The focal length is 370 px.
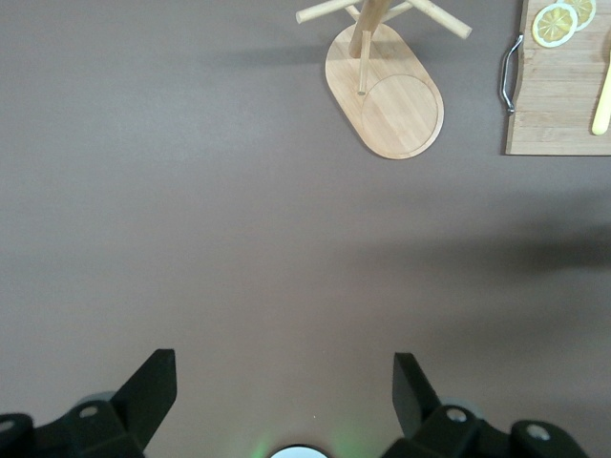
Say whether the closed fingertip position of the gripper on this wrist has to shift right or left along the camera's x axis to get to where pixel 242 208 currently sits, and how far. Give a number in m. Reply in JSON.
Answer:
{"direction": "left", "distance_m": 0.100}

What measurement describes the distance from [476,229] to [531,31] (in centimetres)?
30.6

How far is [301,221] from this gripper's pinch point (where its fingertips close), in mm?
463

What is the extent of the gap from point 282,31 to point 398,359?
55.2cm

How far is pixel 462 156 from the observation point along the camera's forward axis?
0.596 metres

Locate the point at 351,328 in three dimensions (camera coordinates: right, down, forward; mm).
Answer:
(77, 171, 660)

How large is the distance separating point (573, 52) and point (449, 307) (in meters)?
0.439

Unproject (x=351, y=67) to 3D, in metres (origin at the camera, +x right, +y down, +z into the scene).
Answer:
(0.066, -0.252, 0.560)

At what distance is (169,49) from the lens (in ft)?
1.851

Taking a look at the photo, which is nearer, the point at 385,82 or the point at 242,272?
the point at 385,82

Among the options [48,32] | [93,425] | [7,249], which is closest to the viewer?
[93,425]

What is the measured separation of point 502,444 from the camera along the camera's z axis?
0.326 ft

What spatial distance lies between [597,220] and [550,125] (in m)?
0.188

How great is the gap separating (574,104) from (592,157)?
0.316ft

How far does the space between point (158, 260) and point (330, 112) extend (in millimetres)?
382

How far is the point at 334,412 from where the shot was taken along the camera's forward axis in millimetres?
696

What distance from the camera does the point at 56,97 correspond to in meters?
0.580

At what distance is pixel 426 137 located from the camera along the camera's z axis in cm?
58.3

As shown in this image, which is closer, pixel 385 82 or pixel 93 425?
pixel 93 425

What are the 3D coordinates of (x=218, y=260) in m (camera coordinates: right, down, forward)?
(-0.155, 0.046, 0.635)

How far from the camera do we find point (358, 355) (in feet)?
2.202

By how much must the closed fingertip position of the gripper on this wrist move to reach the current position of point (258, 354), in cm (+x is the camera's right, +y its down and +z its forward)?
(-8.1, 15.9, 50.8)

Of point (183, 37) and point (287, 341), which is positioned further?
point (287, 341)

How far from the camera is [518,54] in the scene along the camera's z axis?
557mm

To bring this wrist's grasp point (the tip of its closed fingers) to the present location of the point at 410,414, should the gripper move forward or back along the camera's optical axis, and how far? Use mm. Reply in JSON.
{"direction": "back", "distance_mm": 40}

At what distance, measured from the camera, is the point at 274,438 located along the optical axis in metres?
0.710

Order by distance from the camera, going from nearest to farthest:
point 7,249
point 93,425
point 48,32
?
point 93,425, point 48,32, point 7,249
